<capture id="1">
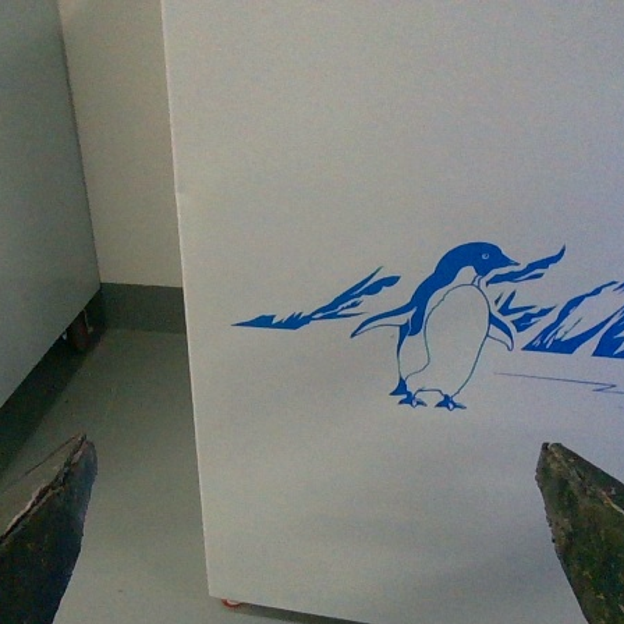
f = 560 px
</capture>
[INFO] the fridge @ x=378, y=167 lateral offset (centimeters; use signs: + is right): +5.9
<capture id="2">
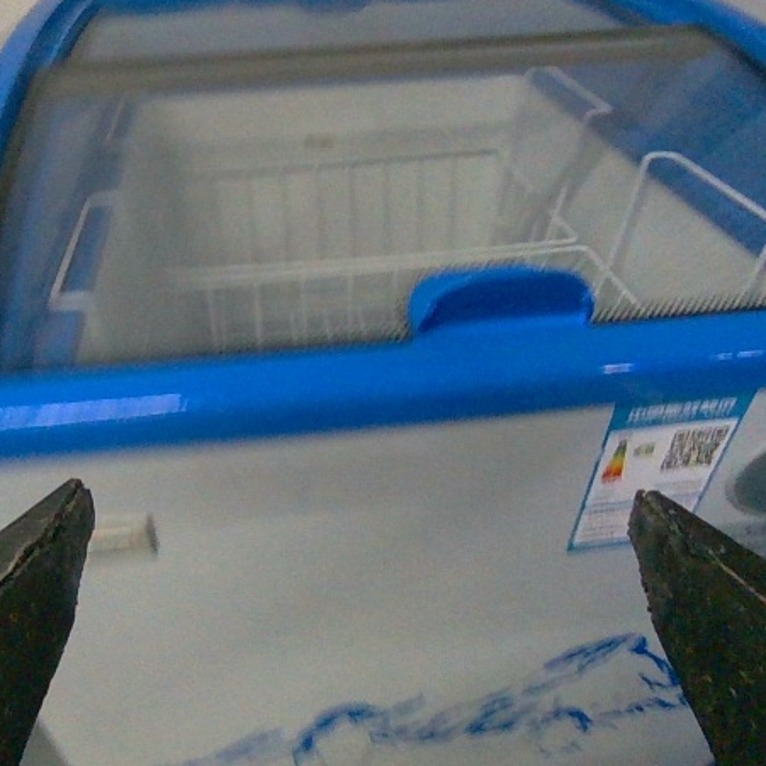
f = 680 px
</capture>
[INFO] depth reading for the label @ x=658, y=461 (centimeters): 31.6
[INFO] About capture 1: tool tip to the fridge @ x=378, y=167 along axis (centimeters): 26.0
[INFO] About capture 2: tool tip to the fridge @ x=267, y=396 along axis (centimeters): 14.8
